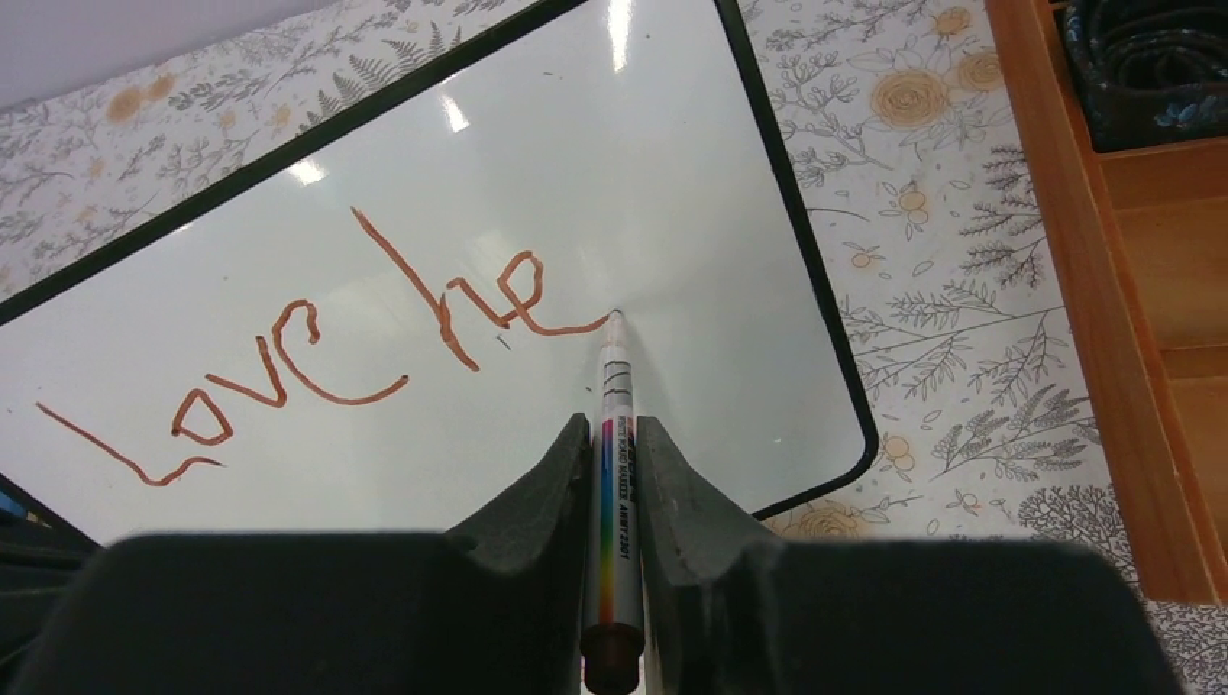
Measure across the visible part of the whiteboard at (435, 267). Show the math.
True size: about 24.3 cm
Edges: (33, 289), (814, 248)
Apparent size = sqrt((814 - 33)^2 + (289 - 248)^2) = 782 px
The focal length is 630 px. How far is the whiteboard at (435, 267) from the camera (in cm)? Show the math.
Distance from the camera = focal length * true size / apparent size = 630 * 24.3 / 782 = 19.6 cm
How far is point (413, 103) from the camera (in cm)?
17.4
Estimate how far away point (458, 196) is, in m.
0.187
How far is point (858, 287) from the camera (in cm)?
31.8
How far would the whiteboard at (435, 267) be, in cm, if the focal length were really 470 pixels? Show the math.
Distance from the camera = focal length * true size / apparent size = 470 * 24.3 / 782 = 14.6 cm
